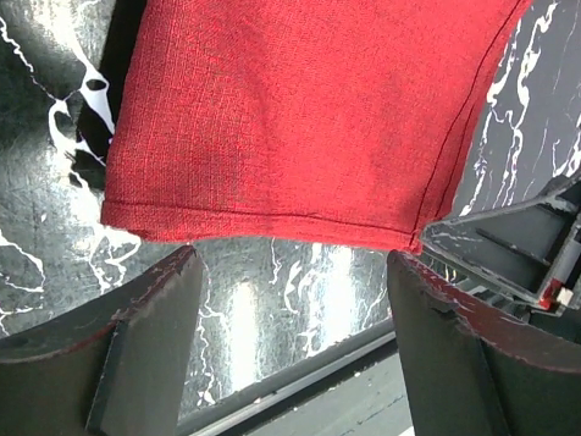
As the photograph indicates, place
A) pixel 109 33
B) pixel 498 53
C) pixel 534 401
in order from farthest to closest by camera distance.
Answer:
pixel 498 53 > pixel 109 33 > pixel 534 401

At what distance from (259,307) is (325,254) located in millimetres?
54

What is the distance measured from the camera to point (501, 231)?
0.973 ft

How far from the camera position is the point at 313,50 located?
226mm

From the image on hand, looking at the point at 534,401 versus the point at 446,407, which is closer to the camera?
the point at 534,401

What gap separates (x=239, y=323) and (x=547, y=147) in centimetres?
33.9

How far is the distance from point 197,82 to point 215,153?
1.16 inches

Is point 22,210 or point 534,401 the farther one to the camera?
point 22,210

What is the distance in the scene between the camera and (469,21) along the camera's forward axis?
0.286 meters

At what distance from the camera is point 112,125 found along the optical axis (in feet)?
0.638

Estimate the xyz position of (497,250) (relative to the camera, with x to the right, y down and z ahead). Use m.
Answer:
(0.130, 0.021, 0.296)

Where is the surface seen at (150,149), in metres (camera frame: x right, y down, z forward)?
(-0.052, -0.026, 0.178)

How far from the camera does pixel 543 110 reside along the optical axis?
1.333 feet

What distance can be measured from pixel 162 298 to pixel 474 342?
0.212 feet

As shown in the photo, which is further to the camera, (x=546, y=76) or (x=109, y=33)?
(x=546, y=76)

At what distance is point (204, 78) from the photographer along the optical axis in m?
0.181

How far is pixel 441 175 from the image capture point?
0.335 m

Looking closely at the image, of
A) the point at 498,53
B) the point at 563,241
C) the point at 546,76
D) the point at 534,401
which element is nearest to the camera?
the point at 534,401

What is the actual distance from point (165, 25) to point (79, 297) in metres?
0.126

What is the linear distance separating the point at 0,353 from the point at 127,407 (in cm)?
3.0

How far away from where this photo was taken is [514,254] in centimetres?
29.4

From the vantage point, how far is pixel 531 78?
37.5cm

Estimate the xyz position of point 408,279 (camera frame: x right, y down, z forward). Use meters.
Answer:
(0.031, 0.016, 0.126)
